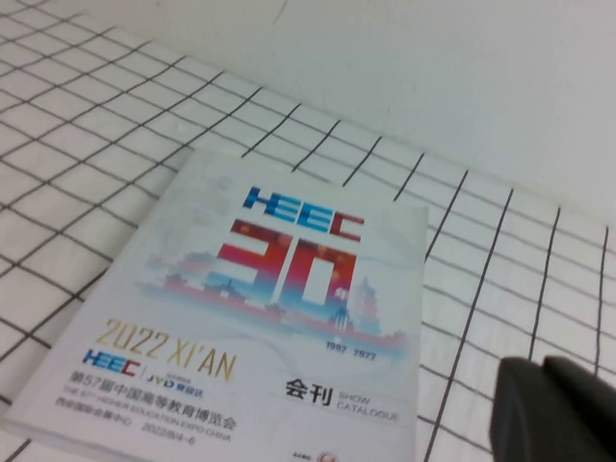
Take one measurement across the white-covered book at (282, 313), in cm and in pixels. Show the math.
Actual span ≈ 23.1 cm
Endpoints: (86, 303), (419, 320)
Apparent span = sqrt((419 - 86)^2 + (320 - 303)^2) = 333 px
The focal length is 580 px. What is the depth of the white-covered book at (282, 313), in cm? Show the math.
Depth = focal length * actual span / apparent span = 580 * 23.1 / 333 = 40.2 cm
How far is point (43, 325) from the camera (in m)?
0.367
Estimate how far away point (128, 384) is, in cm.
34.1
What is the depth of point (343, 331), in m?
0.406
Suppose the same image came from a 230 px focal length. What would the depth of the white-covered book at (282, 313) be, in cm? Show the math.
Depth = focal length * actual span / apparent span = 230 * 23.1 / 333 = 16.0 cm
